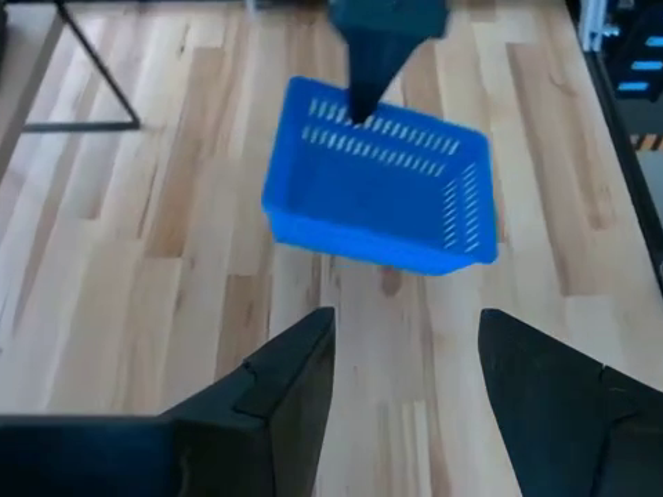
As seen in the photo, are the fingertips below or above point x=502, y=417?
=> above
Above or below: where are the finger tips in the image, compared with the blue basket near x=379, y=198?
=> below
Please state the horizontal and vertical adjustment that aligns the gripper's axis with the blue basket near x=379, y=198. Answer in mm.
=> 8 mm to the left; 22 mm down
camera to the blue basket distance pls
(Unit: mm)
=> ~343 mm
